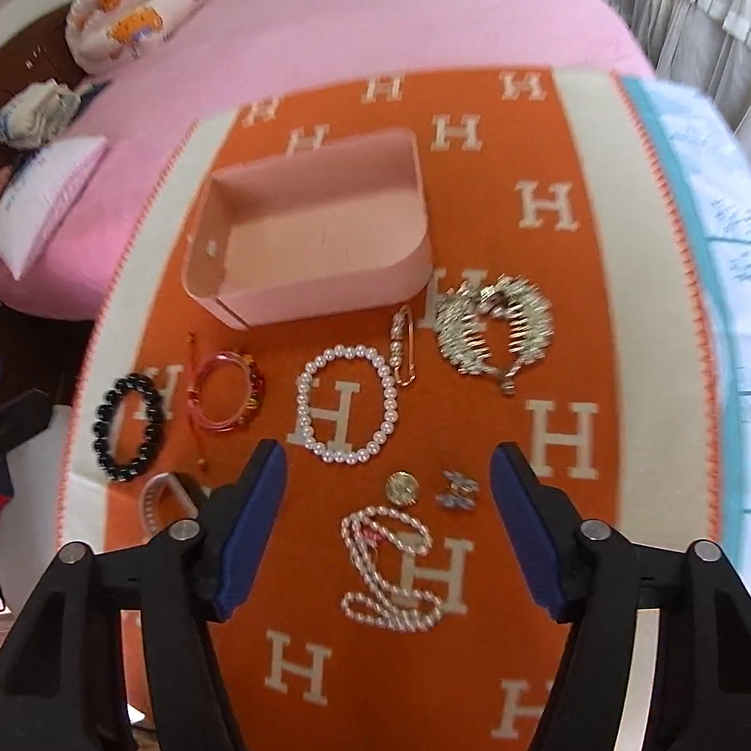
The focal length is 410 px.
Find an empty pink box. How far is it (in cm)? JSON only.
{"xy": [316, 240], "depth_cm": 33.5}
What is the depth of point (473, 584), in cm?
21.6
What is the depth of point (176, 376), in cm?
31.7
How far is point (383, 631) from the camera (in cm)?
21.4
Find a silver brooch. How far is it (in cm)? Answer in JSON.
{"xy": [492, 326], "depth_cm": 27.5}
